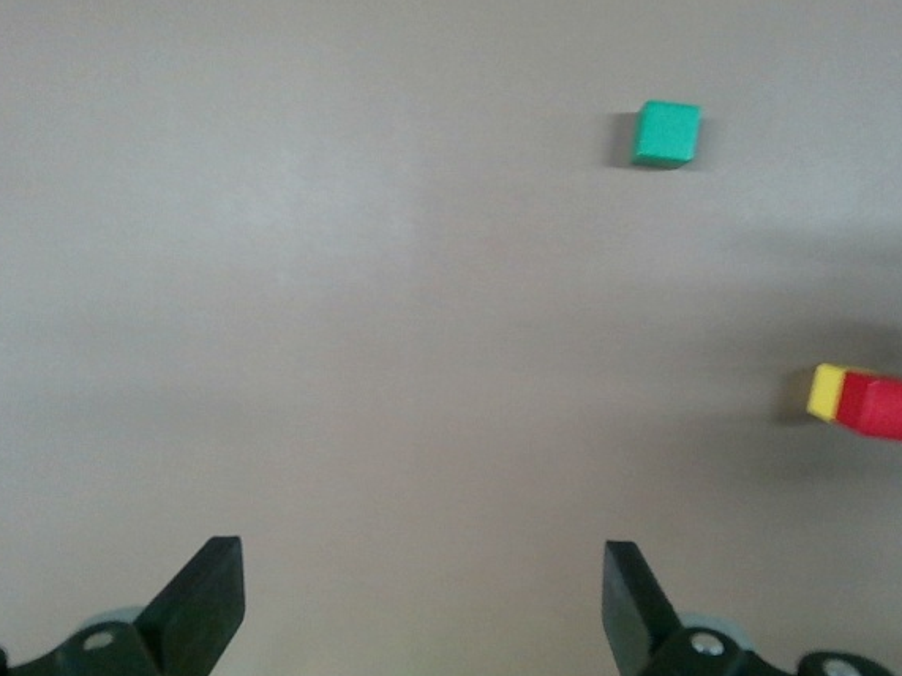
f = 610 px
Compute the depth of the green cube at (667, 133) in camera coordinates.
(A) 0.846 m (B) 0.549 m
(B)
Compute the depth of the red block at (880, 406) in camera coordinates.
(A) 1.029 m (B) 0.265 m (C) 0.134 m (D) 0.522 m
(D)
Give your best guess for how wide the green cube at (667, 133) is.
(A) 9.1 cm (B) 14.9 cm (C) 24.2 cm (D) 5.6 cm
(D)
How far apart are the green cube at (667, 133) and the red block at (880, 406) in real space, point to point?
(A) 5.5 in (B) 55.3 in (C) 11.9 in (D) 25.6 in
(C)
